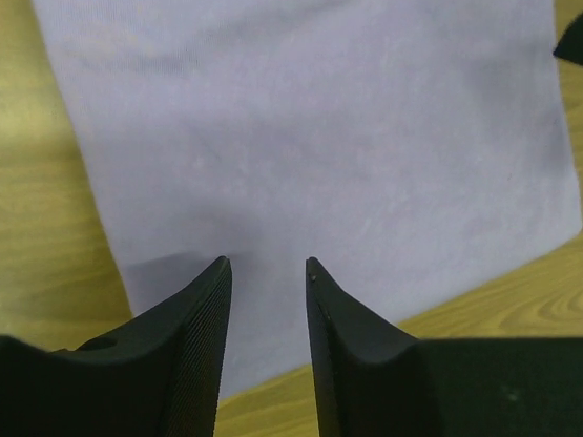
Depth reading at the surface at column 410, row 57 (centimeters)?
Looks like 19.6 cm.

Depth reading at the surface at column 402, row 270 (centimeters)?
Looks like 21.6 cm.

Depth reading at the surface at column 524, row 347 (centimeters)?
Looks like 3.4 cm.

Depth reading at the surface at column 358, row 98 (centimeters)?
Looks like 18.8 cm.

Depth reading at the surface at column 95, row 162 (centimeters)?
Looks like 14.8 cm.

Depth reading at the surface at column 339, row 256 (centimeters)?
Looks like 19.8 cm.

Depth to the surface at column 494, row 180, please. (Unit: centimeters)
It's 23.5 cm away.

